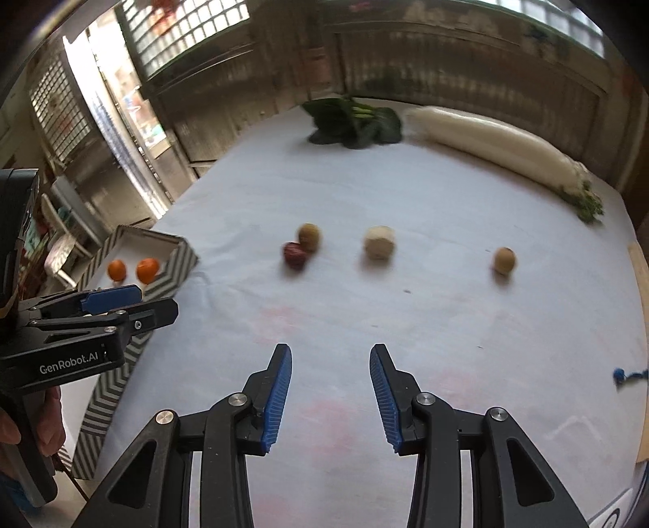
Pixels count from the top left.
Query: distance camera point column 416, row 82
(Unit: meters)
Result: Around 0.380 meters.
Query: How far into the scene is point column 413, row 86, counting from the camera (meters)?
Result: Point column 413, row 86 sits about 0.393 meters away.
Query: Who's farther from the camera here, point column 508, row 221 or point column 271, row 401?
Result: The more distant is point column 508, row 221.
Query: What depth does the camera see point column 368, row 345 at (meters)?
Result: About 0.180 meters.
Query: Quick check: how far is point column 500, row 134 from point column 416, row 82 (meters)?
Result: That's roughly 0.281 meters.
